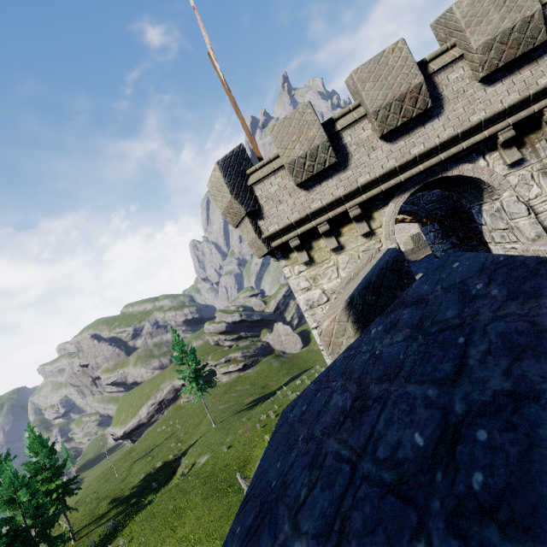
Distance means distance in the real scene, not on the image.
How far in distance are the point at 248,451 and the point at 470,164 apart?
95.9ft

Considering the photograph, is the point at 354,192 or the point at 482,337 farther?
the point at 354,192

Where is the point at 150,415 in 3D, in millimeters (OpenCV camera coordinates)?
(-27915, 32389, 62250)

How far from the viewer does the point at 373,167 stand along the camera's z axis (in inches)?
301

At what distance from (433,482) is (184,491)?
105 feet

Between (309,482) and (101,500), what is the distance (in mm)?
50369

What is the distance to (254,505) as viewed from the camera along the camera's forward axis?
3.08 ft

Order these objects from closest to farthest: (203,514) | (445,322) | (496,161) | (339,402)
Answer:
(445,322), (339,402), (496,161), (203,514)

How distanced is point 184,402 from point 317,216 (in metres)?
64.8

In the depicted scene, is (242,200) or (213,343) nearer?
(242,200)

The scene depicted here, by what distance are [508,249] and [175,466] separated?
41.9 meters

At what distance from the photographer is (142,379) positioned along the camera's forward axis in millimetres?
77312

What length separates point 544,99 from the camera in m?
6.55

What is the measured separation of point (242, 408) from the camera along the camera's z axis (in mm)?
43500

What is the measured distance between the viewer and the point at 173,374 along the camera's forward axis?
223ft

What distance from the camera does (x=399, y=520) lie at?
0.43 meters

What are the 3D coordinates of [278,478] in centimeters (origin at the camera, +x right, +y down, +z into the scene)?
(2, 71, 95)

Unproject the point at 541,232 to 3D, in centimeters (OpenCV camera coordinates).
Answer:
(679, -105, 693)

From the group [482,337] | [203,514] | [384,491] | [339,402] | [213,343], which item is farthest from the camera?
[213,343]

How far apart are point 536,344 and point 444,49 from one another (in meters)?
9.51

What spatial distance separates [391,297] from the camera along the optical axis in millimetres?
2977

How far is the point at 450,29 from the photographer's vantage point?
6.80 metres

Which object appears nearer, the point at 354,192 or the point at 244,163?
the point at 354,192
